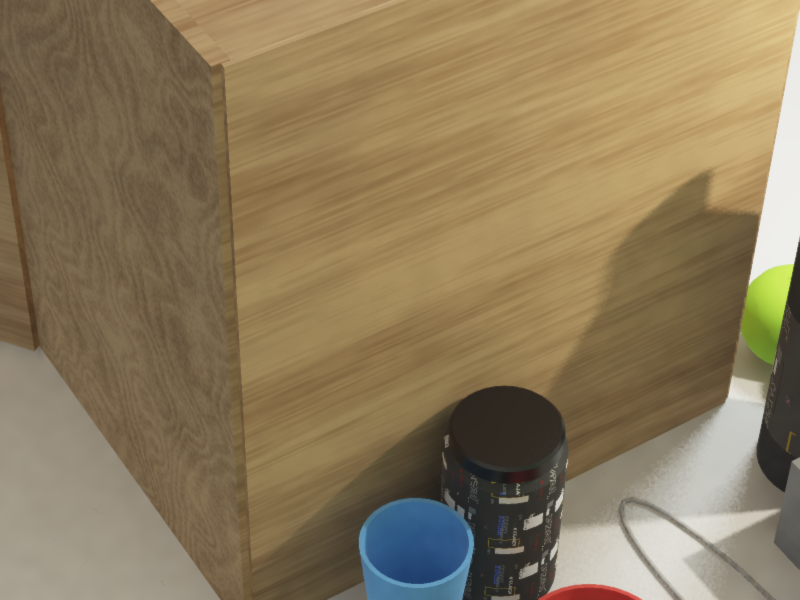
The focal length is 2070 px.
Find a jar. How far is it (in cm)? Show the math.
Pixel: (507, 489)
Opposite edges: (441, 490), (563, 496)
Size in the image = √((563 - 441)² + (496 - 490)²) = 122 px
Actual size ≈ 7.9 cm
Distance = focal length × actual size / size in the image = 2070 × 7.9 / 122 = 134.0 cm
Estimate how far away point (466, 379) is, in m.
1.326
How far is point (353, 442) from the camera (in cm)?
130.0
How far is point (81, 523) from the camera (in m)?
1.438
